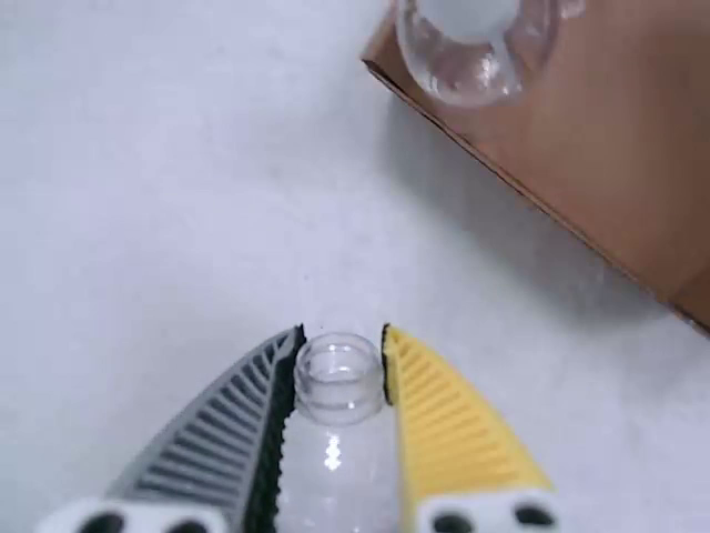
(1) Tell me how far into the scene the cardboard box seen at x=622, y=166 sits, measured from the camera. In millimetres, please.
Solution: Approximately 200mm.
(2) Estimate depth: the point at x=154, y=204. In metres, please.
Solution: Roughly 0.255m from the viewpoint.
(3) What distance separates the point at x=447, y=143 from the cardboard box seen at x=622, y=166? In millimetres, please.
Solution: ~70mm
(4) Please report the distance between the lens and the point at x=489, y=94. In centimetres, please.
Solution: I'd estimate 14.1cm.
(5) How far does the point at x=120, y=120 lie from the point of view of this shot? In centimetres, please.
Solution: Somewhere near 25.1cm.
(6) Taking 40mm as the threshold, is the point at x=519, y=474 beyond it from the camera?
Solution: Yes.
